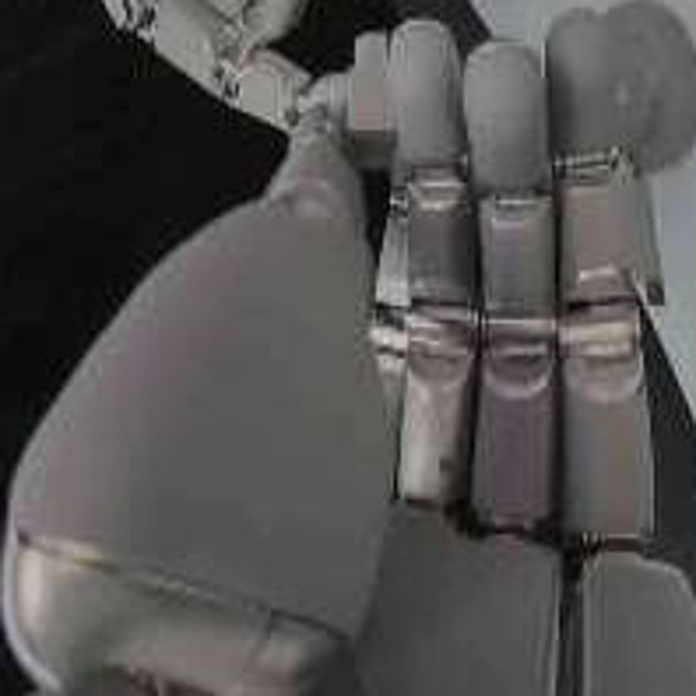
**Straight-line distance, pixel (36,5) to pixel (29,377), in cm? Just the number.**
96.7

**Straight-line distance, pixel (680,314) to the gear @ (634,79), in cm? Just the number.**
9.9

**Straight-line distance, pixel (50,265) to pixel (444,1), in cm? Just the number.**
78.0

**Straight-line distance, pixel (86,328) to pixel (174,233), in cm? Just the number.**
20.3

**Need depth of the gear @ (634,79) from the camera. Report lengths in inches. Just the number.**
6.6

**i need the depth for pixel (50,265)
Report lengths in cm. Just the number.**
78.1

